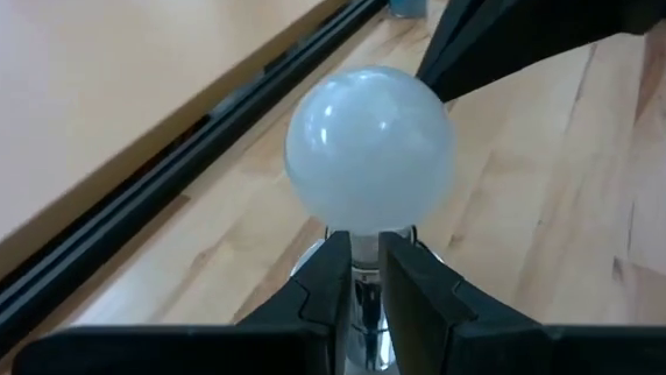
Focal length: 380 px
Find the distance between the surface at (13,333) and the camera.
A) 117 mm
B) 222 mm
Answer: B) 222 mm
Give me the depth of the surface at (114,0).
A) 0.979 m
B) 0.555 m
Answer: B) 0.555 m
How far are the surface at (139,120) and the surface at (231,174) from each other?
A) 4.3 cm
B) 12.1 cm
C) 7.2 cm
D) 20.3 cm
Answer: B) 12.1 cm
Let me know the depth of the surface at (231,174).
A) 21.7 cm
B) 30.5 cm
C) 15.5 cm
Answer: B) 30.5 cm
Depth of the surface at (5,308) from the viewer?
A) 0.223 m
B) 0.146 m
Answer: A) 0.223 m
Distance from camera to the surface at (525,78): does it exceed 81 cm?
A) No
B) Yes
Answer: A) No
